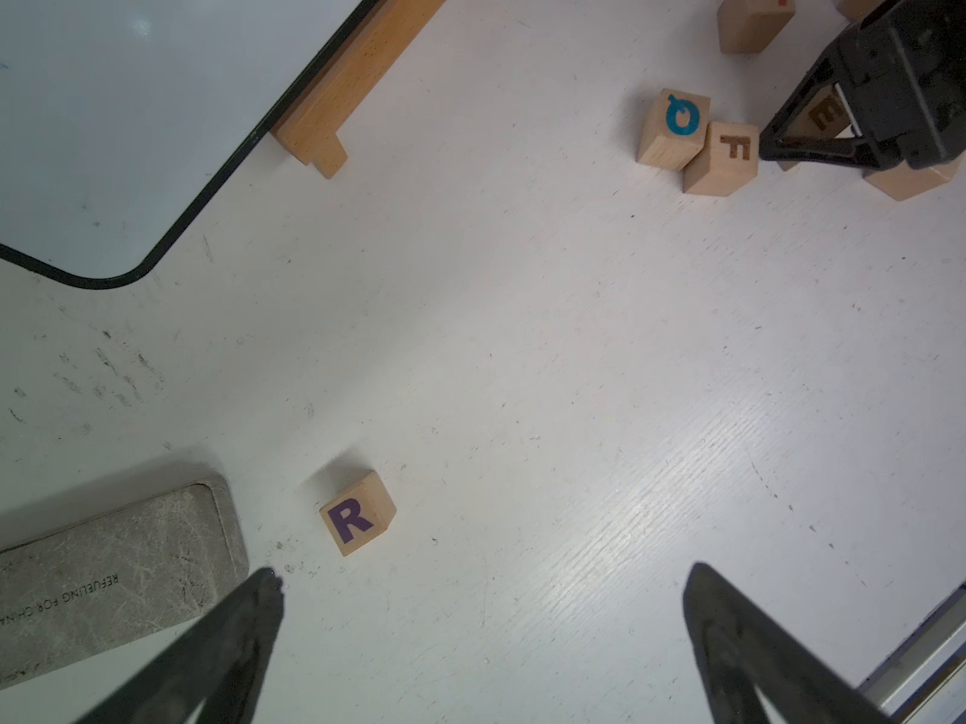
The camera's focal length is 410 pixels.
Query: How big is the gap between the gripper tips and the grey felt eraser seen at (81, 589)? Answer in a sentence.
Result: From the fingertips, the distance to the grey felt eraser seen at (81, 589) comes to 265 mm.
